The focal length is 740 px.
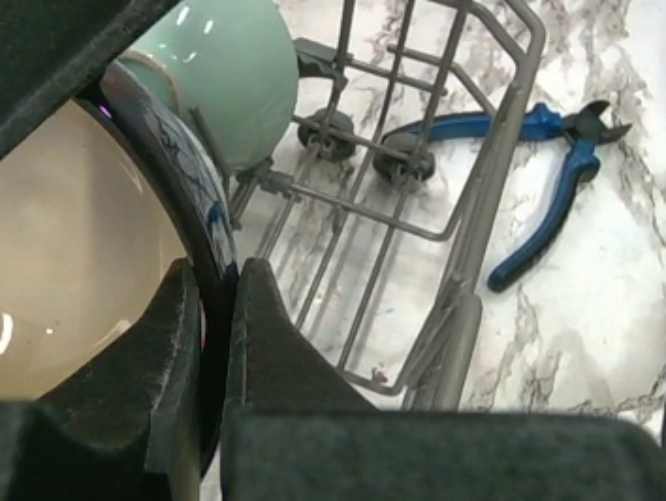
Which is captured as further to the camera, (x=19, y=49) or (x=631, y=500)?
(x=19, y=49)

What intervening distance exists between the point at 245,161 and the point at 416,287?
0.122 metres

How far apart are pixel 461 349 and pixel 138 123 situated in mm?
149

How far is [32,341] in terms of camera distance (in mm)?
170

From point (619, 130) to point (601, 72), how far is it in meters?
0.057

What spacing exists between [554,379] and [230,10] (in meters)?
0.248

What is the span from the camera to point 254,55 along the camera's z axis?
0.336m

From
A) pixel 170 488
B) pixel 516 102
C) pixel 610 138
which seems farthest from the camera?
pixel 610 138

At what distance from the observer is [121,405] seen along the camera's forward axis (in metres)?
0.078

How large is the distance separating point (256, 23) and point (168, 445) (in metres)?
0.291

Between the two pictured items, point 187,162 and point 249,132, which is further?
point 249,132

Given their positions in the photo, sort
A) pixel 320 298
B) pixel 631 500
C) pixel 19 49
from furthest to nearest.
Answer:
pixel 320 298
pixel 19 49
pixel 631 500

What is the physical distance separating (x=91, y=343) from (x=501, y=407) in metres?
0.270

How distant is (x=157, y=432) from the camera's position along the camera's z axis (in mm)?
71

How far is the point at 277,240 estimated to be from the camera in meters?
0.425

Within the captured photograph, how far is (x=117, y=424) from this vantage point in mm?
70

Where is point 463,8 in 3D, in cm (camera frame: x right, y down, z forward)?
(5.8, -10.9, 33.1)

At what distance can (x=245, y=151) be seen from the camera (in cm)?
36.1

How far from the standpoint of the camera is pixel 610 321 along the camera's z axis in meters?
0.419

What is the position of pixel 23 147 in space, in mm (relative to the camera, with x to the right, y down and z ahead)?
(-67, -22, 152)

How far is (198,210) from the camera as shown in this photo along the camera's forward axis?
12.1 cm

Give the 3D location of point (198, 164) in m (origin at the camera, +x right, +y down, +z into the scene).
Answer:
(-0.024, -0.016, 0.131)

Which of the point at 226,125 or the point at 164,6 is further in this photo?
the point at 226,125
